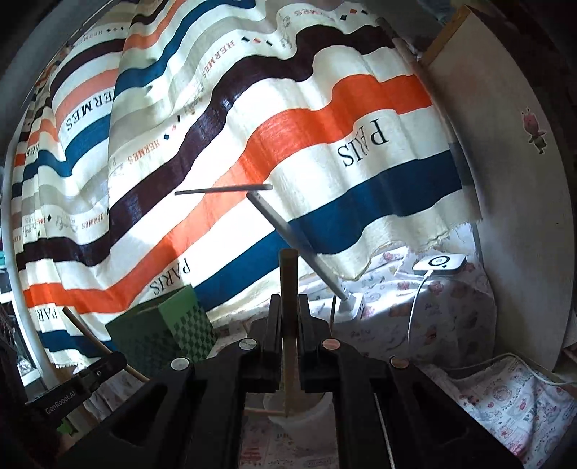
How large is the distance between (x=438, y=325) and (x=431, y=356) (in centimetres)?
6.5

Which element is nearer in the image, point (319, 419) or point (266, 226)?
point (319, 419)

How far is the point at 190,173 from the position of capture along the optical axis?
41.1 centimetres

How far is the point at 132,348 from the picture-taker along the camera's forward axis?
0.302 m

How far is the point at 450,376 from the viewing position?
10.32 inches

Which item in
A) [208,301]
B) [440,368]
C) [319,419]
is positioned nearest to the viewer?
[319,419]

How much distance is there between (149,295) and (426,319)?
0.576 metres

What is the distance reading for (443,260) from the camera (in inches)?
12.44

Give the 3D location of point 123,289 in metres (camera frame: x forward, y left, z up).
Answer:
(0.373, 0.358, -0.099)

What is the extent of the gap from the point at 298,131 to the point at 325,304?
27.3cm

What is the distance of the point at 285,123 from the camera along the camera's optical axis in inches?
10.64

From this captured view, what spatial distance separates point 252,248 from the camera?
41.5cm

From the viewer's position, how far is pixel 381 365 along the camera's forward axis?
2.67 inches

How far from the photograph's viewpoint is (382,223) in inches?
13.27

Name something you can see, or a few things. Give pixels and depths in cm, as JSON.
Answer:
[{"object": "white cup", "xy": [317, 411], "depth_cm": 21.4}]

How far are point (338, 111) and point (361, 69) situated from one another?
0.081 metres

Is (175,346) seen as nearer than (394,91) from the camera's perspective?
No

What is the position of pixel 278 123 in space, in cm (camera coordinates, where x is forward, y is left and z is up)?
(27.1, 1.3, 16.3)
